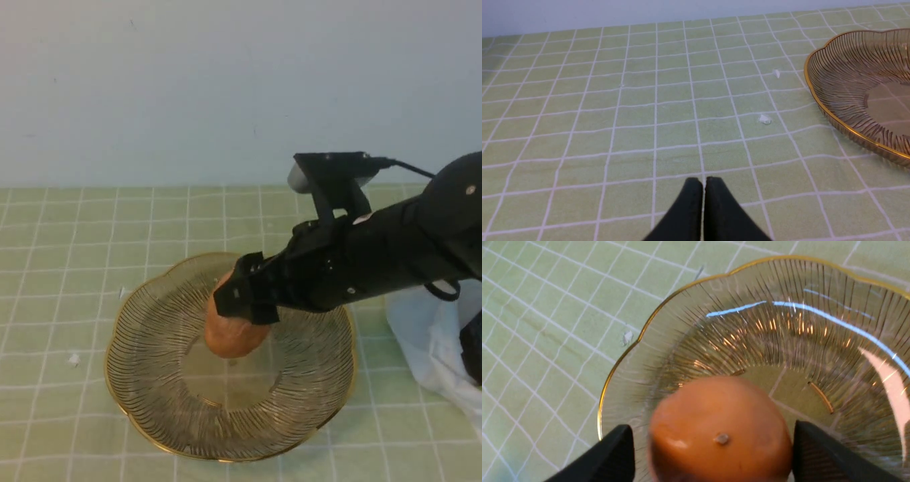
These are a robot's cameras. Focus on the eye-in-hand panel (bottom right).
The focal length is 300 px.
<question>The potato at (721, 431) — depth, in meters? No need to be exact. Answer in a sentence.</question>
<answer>The potato at (721, 431) has a depth from the camera of 0.11 meters.</answer>
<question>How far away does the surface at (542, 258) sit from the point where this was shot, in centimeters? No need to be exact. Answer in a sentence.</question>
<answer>From the lens, the surface at (542, 258) is about 49 centimeters away.</answer>
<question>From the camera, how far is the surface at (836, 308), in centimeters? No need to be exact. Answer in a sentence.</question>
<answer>From the viewpoint of this photo, the surface at (836, 308) is 21 centimeters away.</answer>
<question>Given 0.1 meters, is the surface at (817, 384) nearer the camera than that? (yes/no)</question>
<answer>no</answer>
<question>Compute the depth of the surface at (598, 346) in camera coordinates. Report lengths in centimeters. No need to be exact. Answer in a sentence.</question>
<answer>In camera coordinates, the surface at (598, 346) has a depth of 36 centimeters.</answer>
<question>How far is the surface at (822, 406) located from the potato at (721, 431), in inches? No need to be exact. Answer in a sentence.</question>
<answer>The vector from the surface at (822, 406) to the potato at (721, 431) has a length of 5 inches.</answer>
